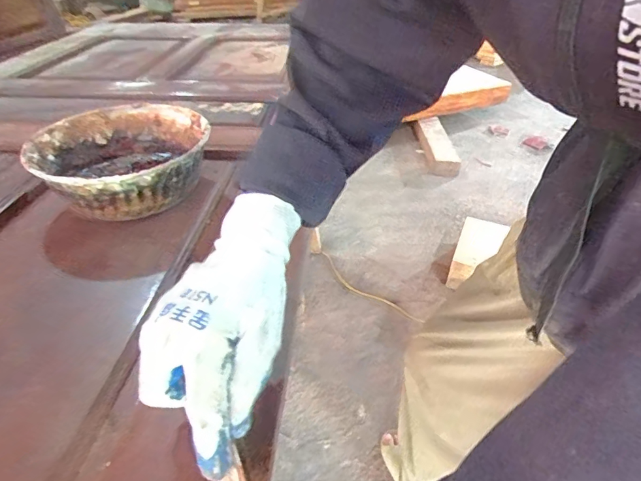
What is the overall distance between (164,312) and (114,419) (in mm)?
124

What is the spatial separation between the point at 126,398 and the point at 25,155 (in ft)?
1.048

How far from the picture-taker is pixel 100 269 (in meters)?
0.440

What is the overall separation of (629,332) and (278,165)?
0.253 meters

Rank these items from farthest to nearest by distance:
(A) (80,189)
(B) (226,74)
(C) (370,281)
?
1. (C) (370,281)
2. (B) (226,74)
3. (A) (80,189)

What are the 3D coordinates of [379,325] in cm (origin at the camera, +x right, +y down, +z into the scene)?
(18.6, 26.7, 133.3)

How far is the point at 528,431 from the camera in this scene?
9.9 cm

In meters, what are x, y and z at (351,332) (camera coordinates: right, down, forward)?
(0.094, 0.284, 1.308)

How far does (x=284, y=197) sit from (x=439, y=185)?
193.3cm

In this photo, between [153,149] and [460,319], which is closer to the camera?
[460,319]

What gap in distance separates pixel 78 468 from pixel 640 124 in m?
0.375

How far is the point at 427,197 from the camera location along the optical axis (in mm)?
2043

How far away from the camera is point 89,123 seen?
0.581 meters

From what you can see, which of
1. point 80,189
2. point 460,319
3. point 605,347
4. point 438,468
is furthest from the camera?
point 438,468

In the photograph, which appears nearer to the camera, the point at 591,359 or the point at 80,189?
the point at 591,359

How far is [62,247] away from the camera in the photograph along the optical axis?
455mm

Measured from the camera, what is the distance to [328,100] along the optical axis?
0.330m

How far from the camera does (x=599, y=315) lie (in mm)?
331

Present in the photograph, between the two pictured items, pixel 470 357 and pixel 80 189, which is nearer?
pixel 80 189

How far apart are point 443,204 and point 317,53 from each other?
171.5 cm

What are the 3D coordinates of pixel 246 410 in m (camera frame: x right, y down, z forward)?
(-0.043, 0.100, 0.250)

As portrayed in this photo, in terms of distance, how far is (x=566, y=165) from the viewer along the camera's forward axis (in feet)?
1.217

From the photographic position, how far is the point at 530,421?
3.95 inches
